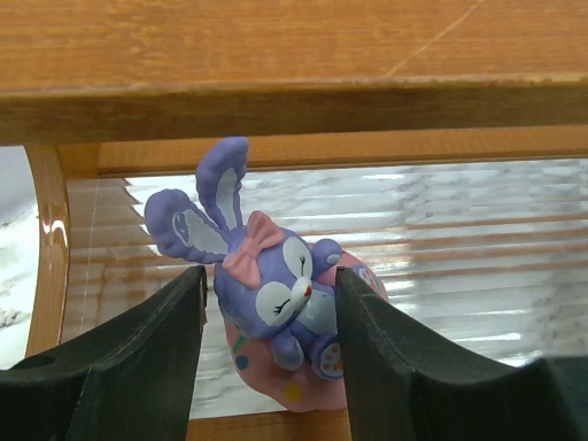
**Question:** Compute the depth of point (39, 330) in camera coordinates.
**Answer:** 14.9 centimetres

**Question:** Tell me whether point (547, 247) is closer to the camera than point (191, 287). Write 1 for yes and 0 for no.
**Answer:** 0

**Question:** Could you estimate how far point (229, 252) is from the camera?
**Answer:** 13.4 centimetres

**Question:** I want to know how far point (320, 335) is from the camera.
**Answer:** 14.0 centimetres

